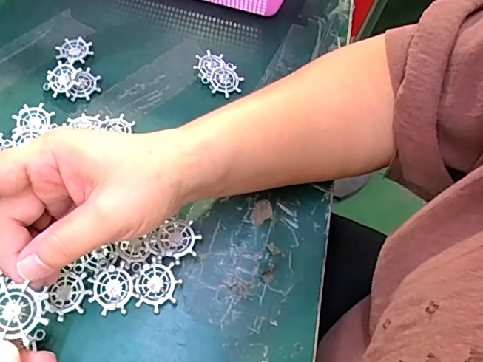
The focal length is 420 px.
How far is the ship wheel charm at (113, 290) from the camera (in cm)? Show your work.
Edges: (111, 265), (111, 311)
Physical size: about 2.9 cm
Apparent size = 311 - 265 = 46 px
Depth = focal length * physical size / apparent size = 420 * 2.9 / 46 = 26.5 cm
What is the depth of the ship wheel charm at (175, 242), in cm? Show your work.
Edges: (156, 238), (201, 238)
Physical size: about 3.0 cm
Apparent size = 201 - 156 = 45 px
Depth = focal length * physical size / apparent size = 420 * 3.0 / 45 = 28.0 cm
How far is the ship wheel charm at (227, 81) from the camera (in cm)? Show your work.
Edges: (226, 62), (226, 98)
Physical size: about 3.1 cm
Apparent size = 98 - 62 = 36 px
Depth = focal length * physical size / apparent size = 420 * 3.1 / 36 = 36.2 cm
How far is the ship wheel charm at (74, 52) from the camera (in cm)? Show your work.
Edges: (55, 50), (93, 50)
Physical size: about 3.5 cm
Apparent size = 93 - 55 = 38 px
Depth = focal length * physical size / apparent size = 420 * 3.5 / 38 = 38.7 cm
